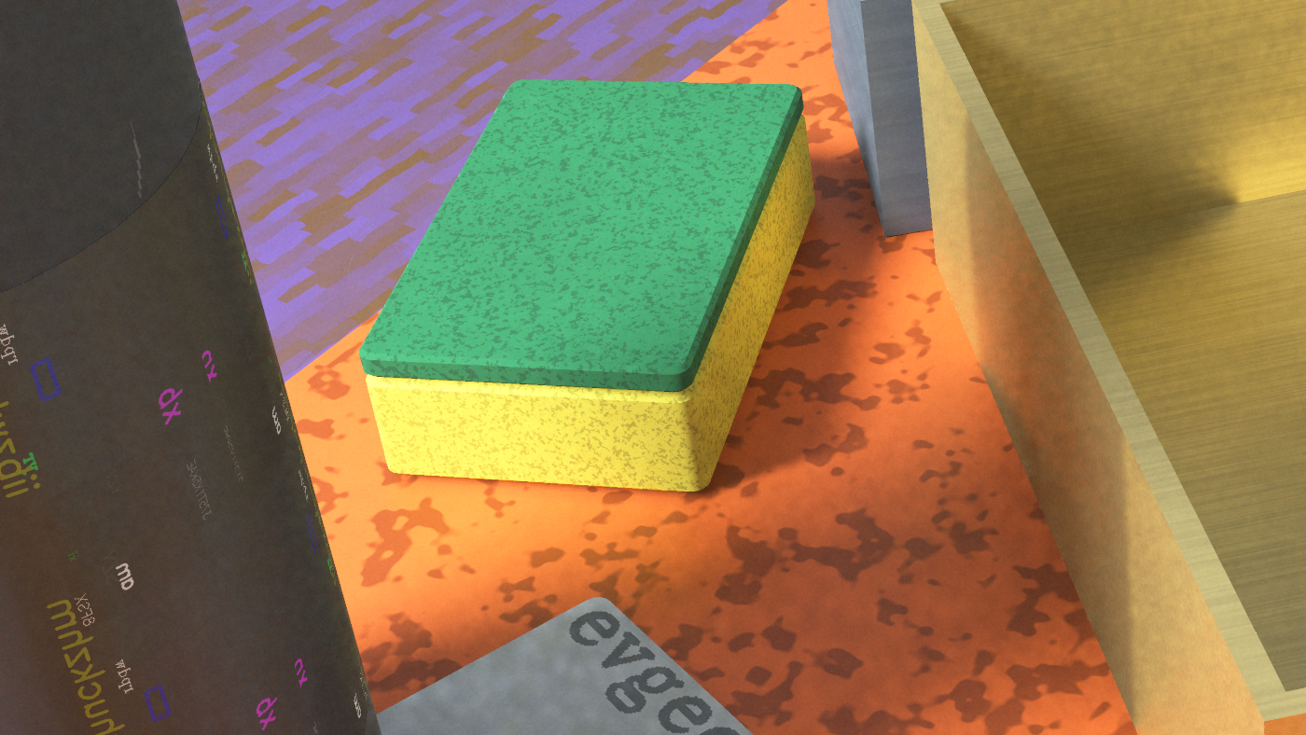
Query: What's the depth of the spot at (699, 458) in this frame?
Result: 525 millimeters.
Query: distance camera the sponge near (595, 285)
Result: 538 millimeters.
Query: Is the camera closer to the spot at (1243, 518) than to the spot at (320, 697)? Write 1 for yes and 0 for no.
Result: 0
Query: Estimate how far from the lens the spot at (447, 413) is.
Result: 533 millimeters.
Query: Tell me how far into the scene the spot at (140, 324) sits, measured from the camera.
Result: 355 millimeters.
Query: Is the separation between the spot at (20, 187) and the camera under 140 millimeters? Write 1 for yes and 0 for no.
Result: 0
